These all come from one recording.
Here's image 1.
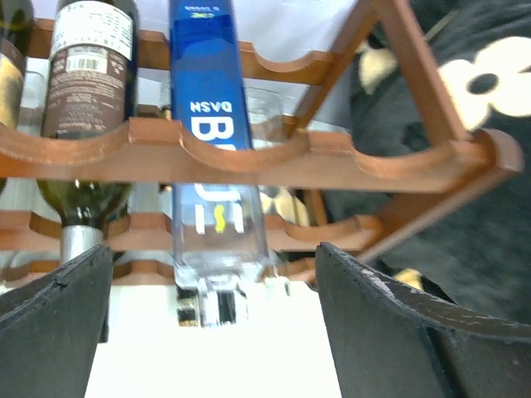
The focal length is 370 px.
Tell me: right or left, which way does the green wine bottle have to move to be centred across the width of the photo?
right
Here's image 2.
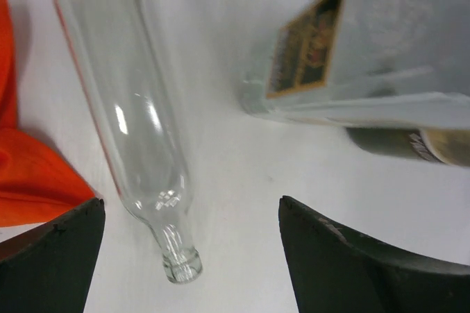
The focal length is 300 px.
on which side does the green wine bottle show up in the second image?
right
